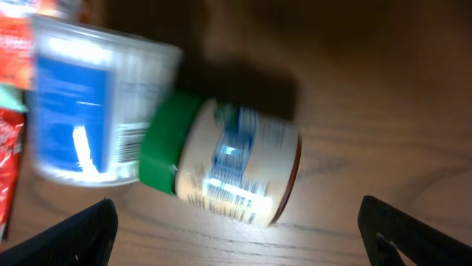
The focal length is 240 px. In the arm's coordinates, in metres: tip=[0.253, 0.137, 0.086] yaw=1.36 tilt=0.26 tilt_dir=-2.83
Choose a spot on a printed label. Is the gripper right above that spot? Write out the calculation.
Printed label: pixel (238, 156)
Spot straight below the gripper: (240, 190)
Offset right in the picture ≈ -0.002 m
Offset up in the picture ≈ 0.017 m
Picture right, in the arm's axes = (cos(yaw), sin(yaw)) = (cos(1.36), sin(1.36)) = (0.209, 0.978)
Picture up, in the arm's axes = (-sin(yaw), cos(yaw)) = (-0.978, 0.209)
Move = offset right * picture right + offset up * picture up = -0.002 * (0.209, 0.978) + 0.017 * (-0.978, 0.209) = (-0.017, 0.002) m
Goal = tip + move = (0.253, 0.137) + (-0.017, 0.002) = (0.236, 0.139) m
Length of the move = sqrt((-0.017)^2 + 0.002^2) = 0.017 m
Lined up (within 0.02 m)? 0.017 < 0.02, so yes
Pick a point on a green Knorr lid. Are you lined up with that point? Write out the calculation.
Green Knorr lid: pixel (175, 114)
Spot straight below the gripper: (240, 190)
Offset right in the picture ≈ -0.037 m
Offset up in the picture ≈ 0.036 m
Picture right, in the arm's axes = (cos(yaw), sin(yaw)) = (cos(1.36), sin(1.36)) = (0.209, 0.978)
Picture up, in the arm's axes = (-sin(yaw), cos(yaw)) = (-0.978, 0.209)
Move = offset right * picture right + offset up * picture up = -0.037 * (0.209, 0.978) + 0.036 * (-0.978, 0.209) = (-0.043, -0.029) m
Goal = tip + move = (0.253, 0.137) + (-0.043, -0.029) = (0.210, 0.108) m
Length of the move = sqrt((-0.043)^2 + (-0.029)^2) = 0.052 m
Lined up (within 0.02 m)? 0.052 >= 0.02, so no
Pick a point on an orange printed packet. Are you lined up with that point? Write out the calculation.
Orange printed packet: pixel (18, 26)
Spot straight below the gripper: (240, 190)
Offset right in the picture ≈ -0.155 m
Offset up in the picture ≈ 0.090 m
Picture right, in the arm's axes = (cos(yaw), sin(yaw)) = (cos(1.36), sin(1.36)) = (0.209, 0.978)
Picture up, in the arm's axes = (-sin(yaw), cos(yaw)) = (-0.978, 0.209)
Move = offset right * picture right + offset up * picture up = -0.155 * (0.209, 0.978) + 0.090 * (-0.978, 0.209) = (-0.120, -0.133) m
Goal = tip + move = (0.253, 0.137) + (-0.120, -0.133) = (0.133, 0.004) m
Length of the move = sqrt((-0.120)^2 + (-0.133)^2) = 0.179 m
Lined up (within 0.02 m)? 0.179 >= 0.02, so no
